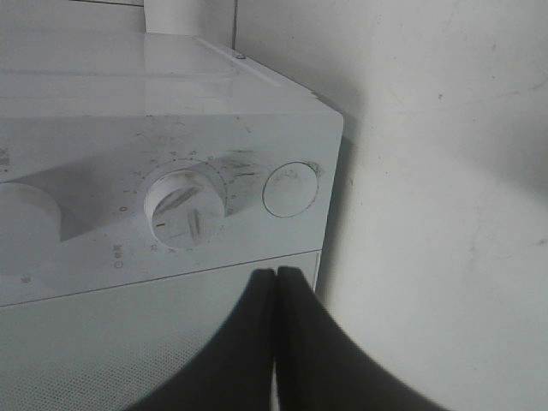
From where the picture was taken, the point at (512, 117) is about 165 millimetres away.
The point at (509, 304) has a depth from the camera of 172 millimetres.
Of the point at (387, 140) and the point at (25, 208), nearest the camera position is the point at (25, 208).
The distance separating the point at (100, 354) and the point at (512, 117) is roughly 237 millimetres.
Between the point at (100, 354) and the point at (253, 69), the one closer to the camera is the point at (100, 354).
